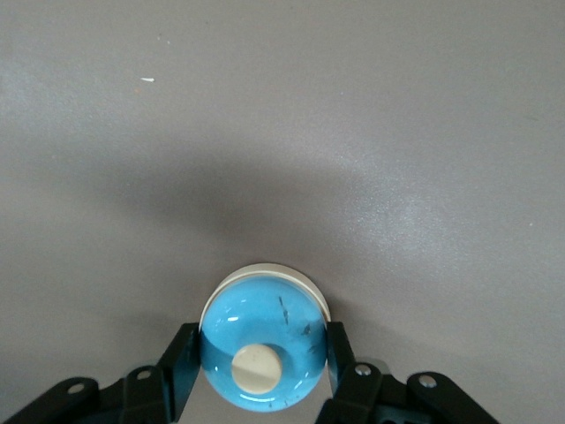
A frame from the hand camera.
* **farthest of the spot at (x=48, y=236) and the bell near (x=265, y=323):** The spot at (x=48, y=236)
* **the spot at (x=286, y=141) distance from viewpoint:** 16.9 centimetres
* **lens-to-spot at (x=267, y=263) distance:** 17.2 centimetres
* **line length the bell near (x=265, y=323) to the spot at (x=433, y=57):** 14.6 centimetres
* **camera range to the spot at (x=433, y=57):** 16.4 centimetres
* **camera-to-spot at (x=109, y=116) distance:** 17.2 centimetres
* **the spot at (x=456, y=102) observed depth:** 16.5 centimetres
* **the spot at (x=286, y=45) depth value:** 16.7 centimetres
